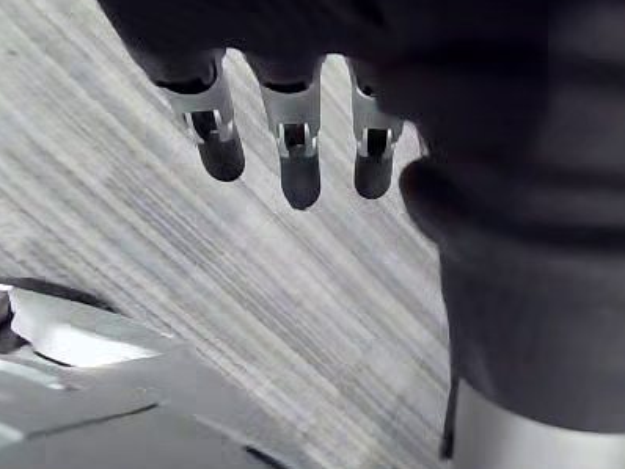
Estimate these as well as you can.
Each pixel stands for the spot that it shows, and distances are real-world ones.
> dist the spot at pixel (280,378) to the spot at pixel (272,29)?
59.1 centimetres.
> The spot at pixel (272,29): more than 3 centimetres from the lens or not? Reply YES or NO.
YES.
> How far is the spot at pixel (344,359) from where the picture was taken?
65.7 centimetres.
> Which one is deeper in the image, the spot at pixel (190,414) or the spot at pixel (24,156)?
The spot at pixel (24,156).
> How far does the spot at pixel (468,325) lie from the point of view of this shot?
6.0 centimetres.
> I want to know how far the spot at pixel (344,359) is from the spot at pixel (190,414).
54.3 centimetres.
